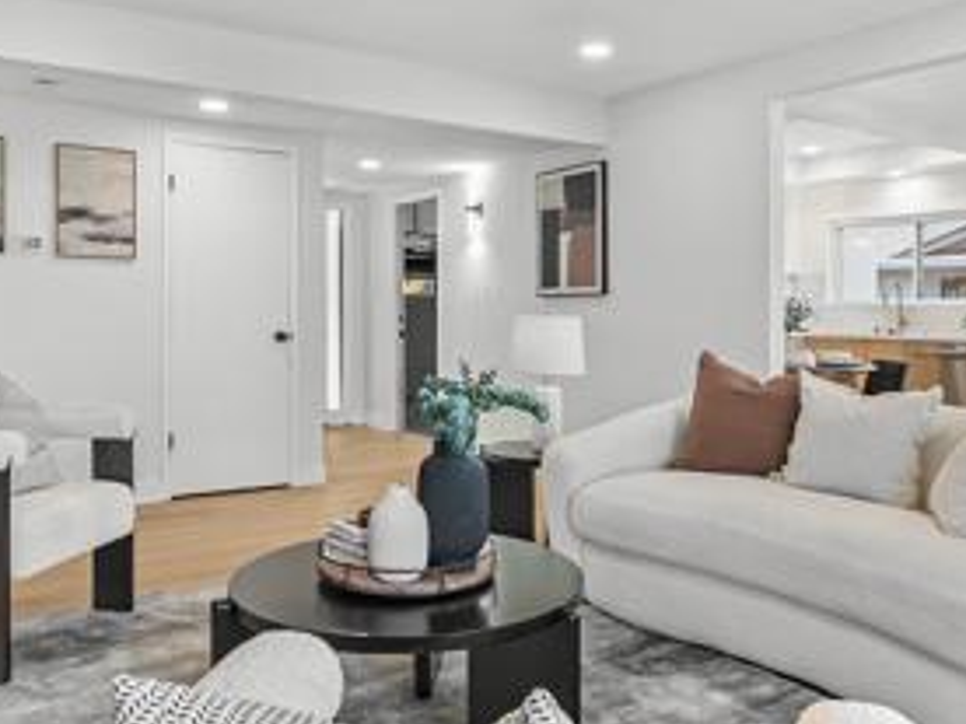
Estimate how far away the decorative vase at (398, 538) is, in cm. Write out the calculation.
Edge pixels: (396, 483), (400, 582)
Actual span ≈ 25.0 cm
Apparent span = √((400 − 396)² + (582 − 483)²) = 99 px
Focal length ≈ 870 px
Depth = focal length × actual span ÷ apparent span = 870 × 25.0 ÷ 99 = 219.7 cm
